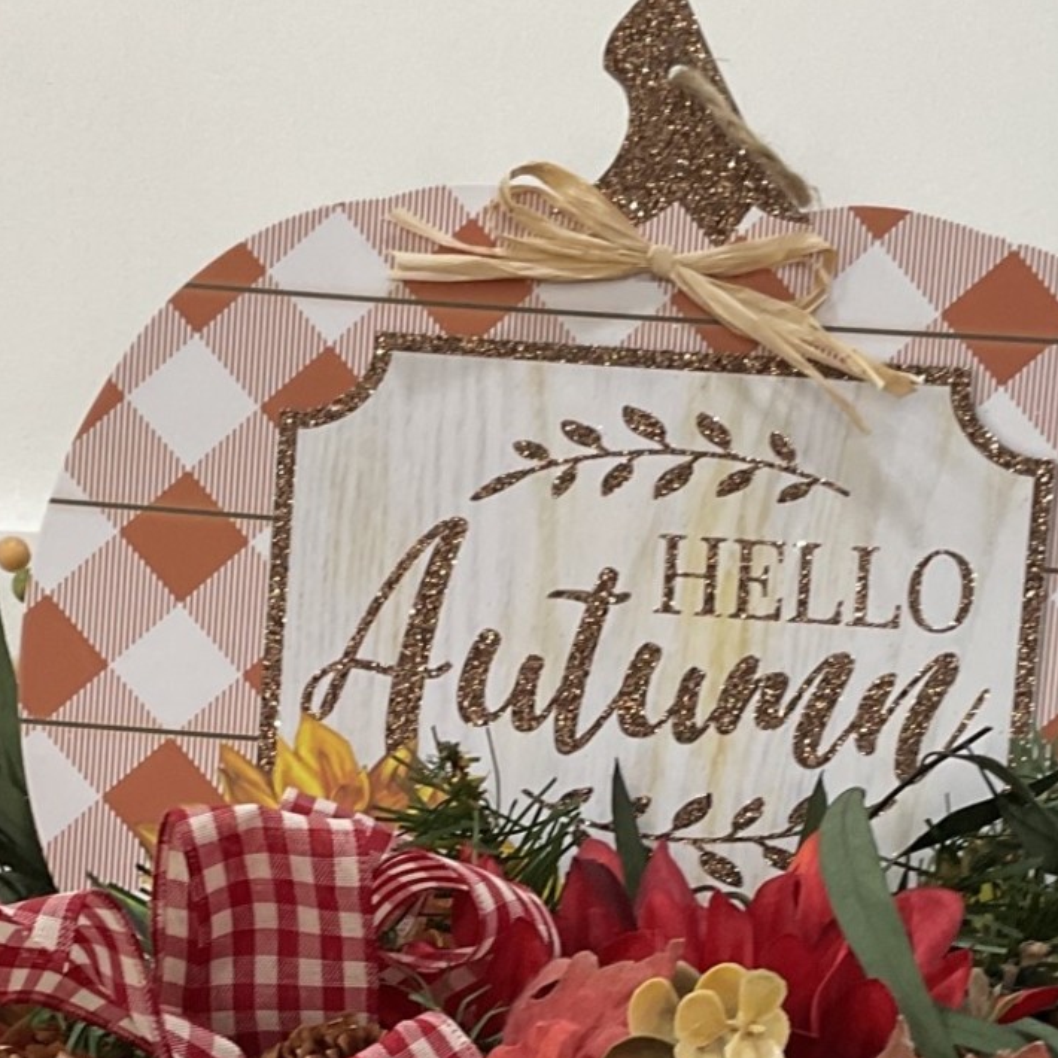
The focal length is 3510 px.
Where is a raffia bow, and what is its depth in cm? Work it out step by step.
Position in the image: (625, 249)
Edge pixels: (397, 209), (914, 380)
Apparent size = √((914 - 397)² + (380 - 209)²) = 545 px
Physical size ≈ 13.5 cm
Distance from the camera = focal length · physical size / apparent size = 3510 · 13.5 / 545 = 86.9 cm
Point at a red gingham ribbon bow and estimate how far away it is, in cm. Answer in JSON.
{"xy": [204, 1028], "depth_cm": 75.8}
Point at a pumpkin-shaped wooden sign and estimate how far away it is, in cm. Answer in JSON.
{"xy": [641, 505], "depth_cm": 87.0}
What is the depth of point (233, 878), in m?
0.74
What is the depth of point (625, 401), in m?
0.87
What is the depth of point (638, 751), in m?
0.87
